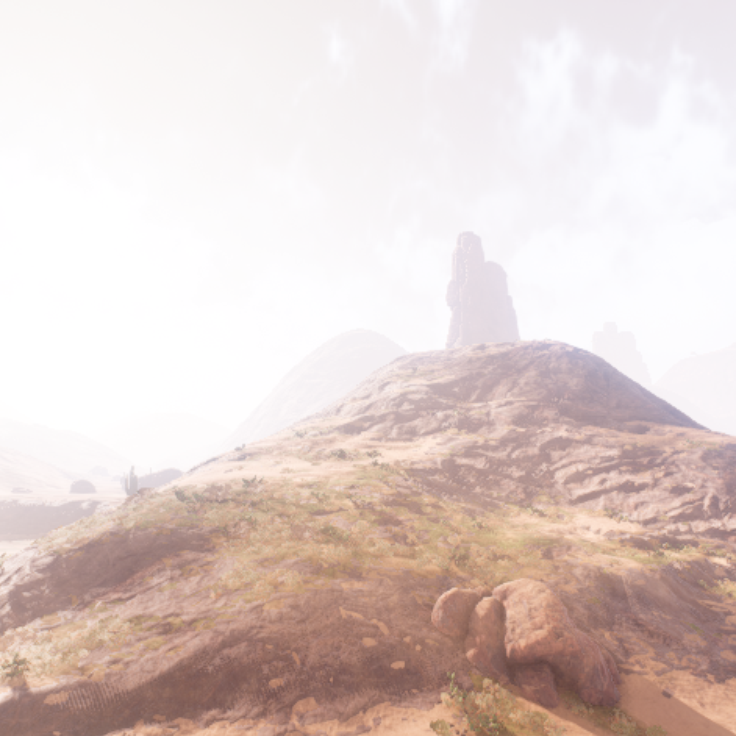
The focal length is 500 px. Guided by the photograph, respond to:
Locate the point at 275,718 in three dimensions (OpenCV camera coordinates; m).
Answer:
(-2.46, 9.33, 13.62)

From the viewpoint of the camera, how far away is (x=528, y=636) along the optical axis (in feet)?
52.5

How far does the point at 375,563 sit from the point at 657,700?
9785 mm

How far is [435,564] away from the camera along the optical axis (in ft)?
69.3

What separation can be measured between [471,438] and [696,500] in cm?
1487

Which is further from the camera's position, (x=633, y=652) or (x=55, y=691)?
(x=633, y=652)

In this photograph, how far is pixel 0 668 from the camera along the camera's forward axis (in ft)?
47.4

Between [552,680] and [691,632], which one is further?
[691,632]

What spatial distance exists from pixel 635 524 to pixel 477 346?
40.9m

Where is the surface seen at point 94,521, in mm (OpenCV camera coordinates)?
(-12207, 6883, 22352)

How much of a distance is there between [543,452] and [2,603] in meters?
32.5

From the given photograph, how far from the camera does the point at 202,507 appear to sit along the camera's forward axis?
2363cm

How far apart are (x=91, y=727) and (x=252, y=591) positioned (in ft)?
18.3

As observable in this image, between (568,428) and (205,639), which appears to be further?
(568,428)

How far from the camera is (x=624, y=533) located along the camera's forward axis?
1066 inches

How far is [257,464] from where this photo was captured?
107 ft

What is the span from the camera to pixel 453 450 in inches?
1482

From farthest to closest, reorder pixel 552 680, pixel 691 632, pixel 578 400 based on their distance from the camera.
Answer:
pixel 578 400, pixel 691 632, pixel 552 680

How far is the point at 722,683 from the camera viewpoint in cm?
1712

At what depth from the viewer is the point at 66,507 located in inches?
2448

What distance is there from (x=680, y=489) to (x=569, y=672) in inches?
813

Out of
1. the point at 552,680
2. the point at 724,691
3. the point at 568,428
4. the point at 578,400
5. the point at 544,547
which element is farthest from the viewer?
the point at 578,400

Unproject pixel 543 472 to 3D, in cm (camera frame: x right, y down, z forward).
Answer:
(1215, 737, 3536)
